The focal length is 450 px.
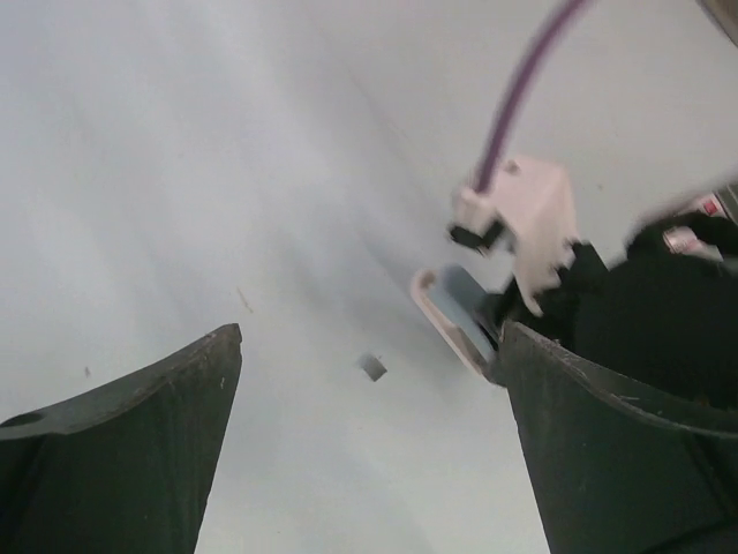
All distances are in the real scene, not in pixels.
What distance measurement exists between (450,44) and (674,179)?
0.245 metres

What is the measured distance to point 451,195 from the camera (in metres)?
0.402

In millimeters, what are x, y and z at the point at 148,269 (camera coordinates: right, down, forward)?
(-189, -9, 377)

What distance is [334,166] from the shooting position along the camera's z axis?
0.400 metres

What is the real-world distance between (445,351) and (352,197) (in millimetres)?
155

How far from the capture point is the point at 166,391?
0.310 feet

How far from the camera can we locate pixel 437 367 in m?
0.378

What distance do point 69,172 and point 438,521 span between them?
1.403 ft

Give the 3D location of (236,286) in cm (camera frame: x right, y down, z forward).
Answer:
(-11.5, 0.5, 37.9)

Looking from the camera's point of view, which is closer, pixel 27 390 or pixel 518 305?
pixel 518 305

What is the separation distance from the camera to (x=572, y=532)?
3.76 inches

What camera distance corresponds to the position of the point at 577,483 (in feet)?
0.302

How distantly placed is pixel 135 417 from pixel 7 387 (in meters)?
0.373

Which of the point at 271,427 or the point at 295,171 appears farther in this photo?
the point at 295,171

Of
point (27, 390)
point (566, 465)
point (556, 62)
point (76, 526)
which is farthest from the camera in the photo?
point (556, 62)

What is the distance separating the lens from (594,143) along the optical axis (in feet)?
1.368

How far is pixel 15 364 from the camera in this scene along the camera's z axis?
0.358 m

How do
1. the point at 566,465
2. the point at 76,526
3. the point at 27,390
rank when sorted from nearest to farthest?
the point at 76,526
the point at 566,465
the point at 27,390

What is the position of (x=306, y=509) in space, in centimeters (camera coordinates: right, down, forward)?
(-5.3, 18.1, 35.5)

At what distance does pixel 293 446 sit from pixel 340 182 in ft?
0.738

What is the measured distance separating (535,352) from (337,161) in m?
0.320

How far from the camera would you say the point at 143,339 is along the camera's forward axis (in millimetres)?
368

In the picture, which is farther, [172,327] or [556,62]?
[556,62]
